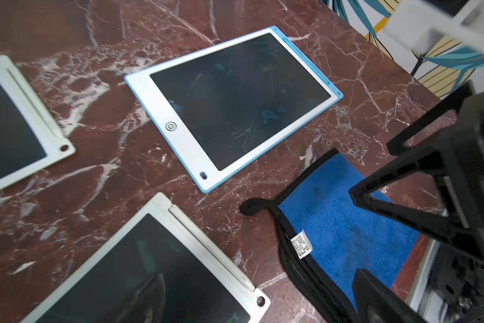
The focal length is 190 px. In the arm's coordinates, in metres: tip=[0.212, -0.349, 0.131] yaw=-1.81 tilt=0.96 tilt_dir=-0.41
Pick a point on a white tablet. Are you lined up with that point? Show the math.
White tablet: at (226, 99)
Going straight down, the gripper lands at: (232, 275)
Offset right in the picture ≈ -0.023 m
Offset up in the picture ≈ 0.214 m
Picture right, in the arm's axes = (cos(yaw), sin(yaw)) = (cos(-1.81), sin(-1.81)) = (-0.237, -0.972)
Picture up, in the arm's axes = (-sin(yaw), cos(yaw)) = (0.972, -0.237)
Move = offset right × picture right + offset up × picture up = -0.023 × (-0.237, -0.972) + 0.214 × (0.972, -0.237) = (0.213, -0.028) m
New position = tip + move = (0.212, -0.349) + (0.213, -0.028) = (0.425, -0.377) m
Length of the move = √(0.213² + (-0.028)²) = 0.215 m
Lined up (within 0.02 m)? 0.215 ≥ 0.02, so no
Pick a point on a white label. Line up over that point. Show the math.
White label: at (301, 242)
Going straight down, the gripper lands at: (232, 275)
Offset right in the picture ≈ 0.071 m
Offset up in the picture ≈ 0.030 m
Picture right, in the arm's axes = (cos(yaw), sin(yaw)) = (cos(-1.81), sin(-1.81)) = (-0.237, -0.972)
Picture up, in the arm's axes = (-sin(yaw), cos(yaw)) = (0.972, -0.237)
Move = offset right × picture right + offset up × picture up = 0.071 × (-0.237, -0.972) + 0.030 × (0.972, -0.237) = (0.012, -0.076) m
New position = tip + move = (0.212, -0.349) + (0.012, -0.076) = (0.224, -0.425) m
Length of the move = √(0.012² + (-0.076)²) = 0.077 m
Lined up to begin with (within 0.02 m)? 0.077 ≥ 0.02, so no
